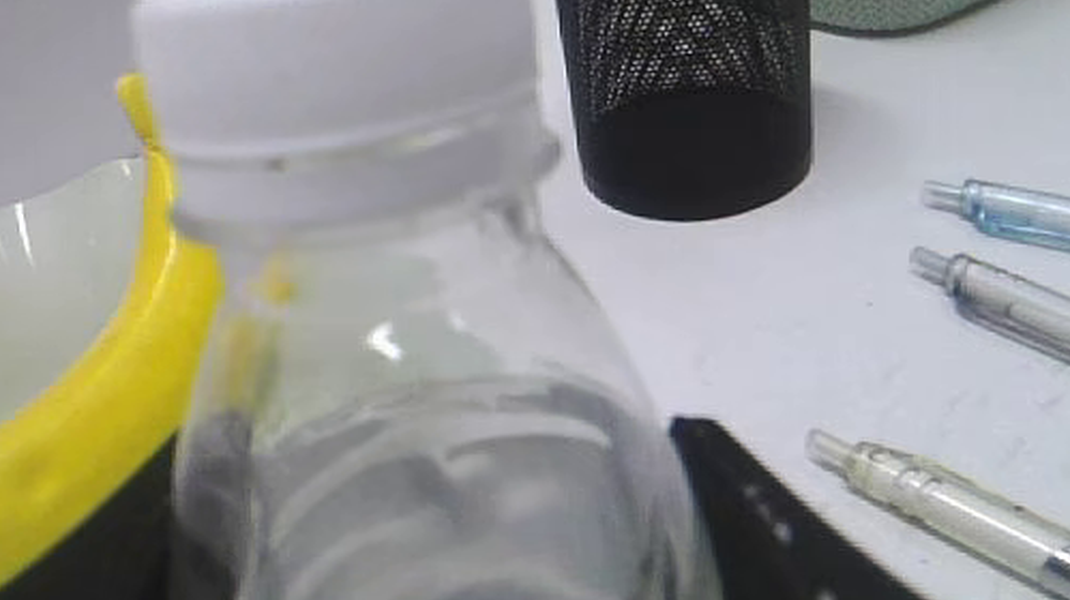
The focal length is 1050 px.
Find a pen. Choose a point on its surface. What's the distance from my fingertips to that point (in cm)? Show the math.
Where the fingertips would meet: pixel (446, 487), depth ≈ 12.0 cm
Pen: pixel (914, 485), depth ≈ 22.6 cm
Ahead = object depth - fingertip depth = 22.6 - 12.0 = 10.6 cm
Right of the fingertips ≈ 10.1 cm
Down from the fingertips ≈ 2.7 cm
Total distance = sqrt(ahead^2 + right^2 + down^2) = sqrt(10.6^2 + 10.1^2 + 2.7^2) = 14.9 cm
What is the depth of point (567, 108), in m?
0.419
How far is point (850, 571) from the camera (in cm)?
8.5
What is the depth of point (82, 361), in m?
0.278
